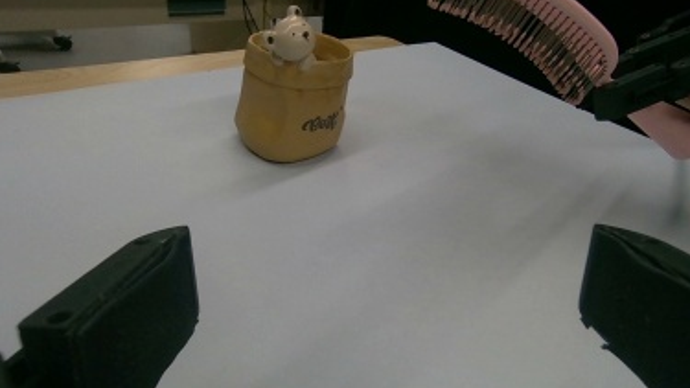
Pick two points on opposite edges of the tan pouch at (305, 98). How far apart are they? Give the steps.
Actual span ≈ 7.6 cm
Endpoints: (241, 89), (345, 105)
Span in the image = √((345 - 241)² + (105 - 89)²) = 105 px
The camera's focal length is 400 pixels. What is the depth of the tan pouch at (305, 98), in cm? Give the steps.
Distance from the camera = focal length × actual span / span in the image = 400 × 7.6 / 105 = 29.0 cm
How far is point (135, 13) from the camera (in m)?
1.267
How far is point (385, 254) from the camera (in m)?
0.246
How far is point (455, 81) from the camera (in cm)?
52.9
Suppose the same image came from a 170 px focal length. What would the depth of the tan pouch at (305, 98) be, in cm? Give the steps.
Distance from the camera = focal length × actual span / span in the image = 170 × 7.6 / 105 = 12.3 cm
